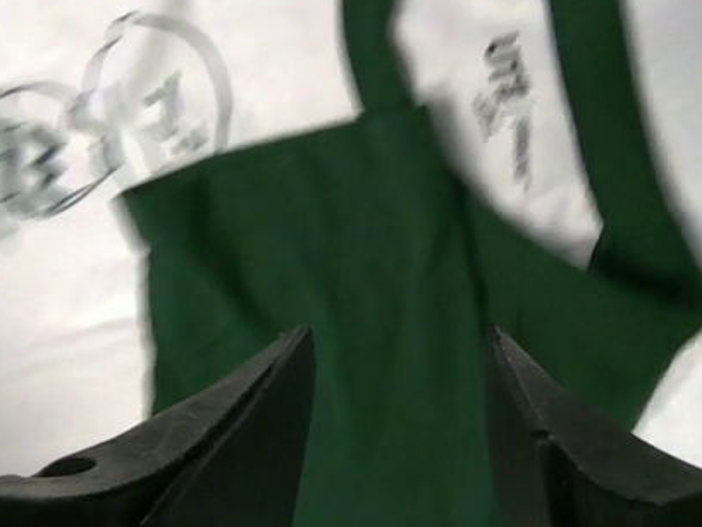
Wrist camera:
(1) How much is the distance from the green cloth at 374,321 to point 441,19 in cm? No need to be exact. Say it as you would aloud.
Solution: Twelve centimetres.
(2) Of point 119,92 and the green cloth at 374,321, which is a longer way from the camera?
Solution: Point 119,92.
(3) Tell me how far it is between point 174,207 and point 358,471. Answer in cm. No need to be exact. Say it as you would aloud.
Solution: Fifteen centimetres.
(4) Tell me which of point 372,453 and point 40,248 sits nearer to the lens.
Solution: Point 372,453.
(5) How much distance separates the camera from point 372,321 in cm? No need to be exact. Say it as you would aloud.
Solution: Twenty-eight centimetres.
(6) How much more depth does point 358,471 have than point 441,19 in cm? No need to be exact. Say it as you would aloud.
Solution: Seven centimetres.
